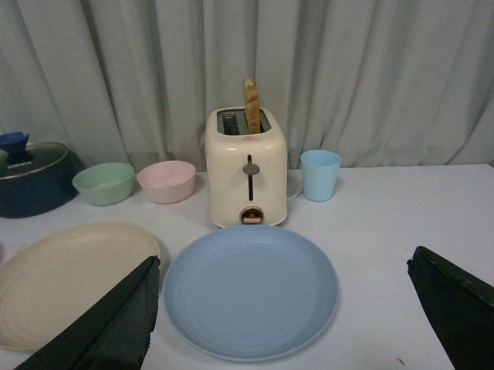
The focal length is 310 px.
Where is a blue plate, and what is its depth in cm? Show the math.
Pixel: (251, 290)
Opposite edges: (163, 293), (337, 293)
Size in pixels = 337 - 163 = 174 px
Actual size: about 22.0 cm
Depth = focal length * actual size / size in pixels = 310 * 22.0 / 174 = 39.2 cm
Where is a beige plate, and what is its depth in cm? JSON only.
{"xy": [52, 281], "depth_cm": 43.6}
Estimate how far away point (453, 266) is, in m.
0.086
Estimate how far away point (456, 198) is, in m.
0.604
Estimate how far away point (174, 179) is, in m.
0.680
